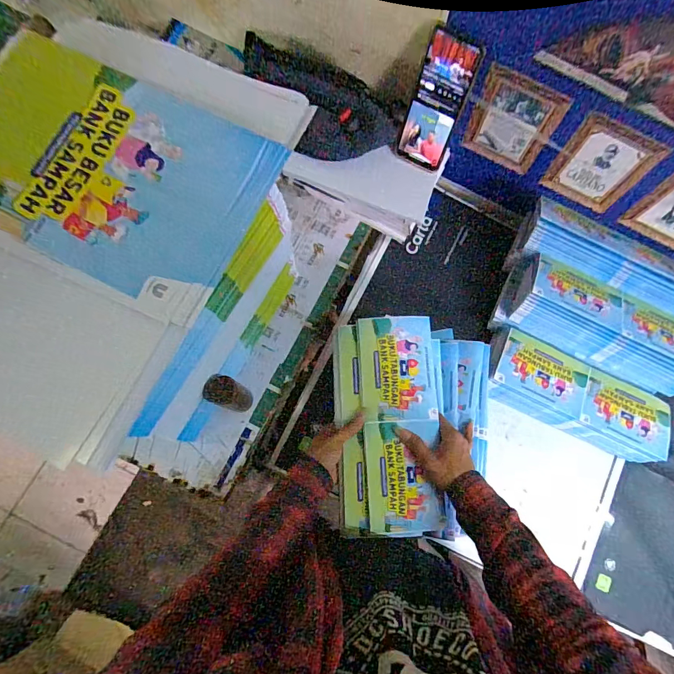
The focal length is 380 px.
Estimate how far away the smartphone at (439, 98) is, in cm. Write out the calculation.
Edge pixels: (459, 36), (413, 163)
True span parallel to the image plane ≈ 19.7 cm
Span in the image = √((459 - 413)² + (163 - 36)²) = 135 px
Depth = focal length × true span / span in the image = 380 × 19.7 / 135 = 55.5 cm
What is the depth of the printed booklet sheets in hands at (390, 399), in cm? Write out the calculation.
Edge pixels: (381, 317), (392, 538)
True span parallel to the image plane ≈ 32.2 cm
Span in the image = √((392 - 381)² + (538 - 317)²) = 221 px
Depth = focal length × true span / span in the image = 380 × 32.2 / 221 = 55.4 cm
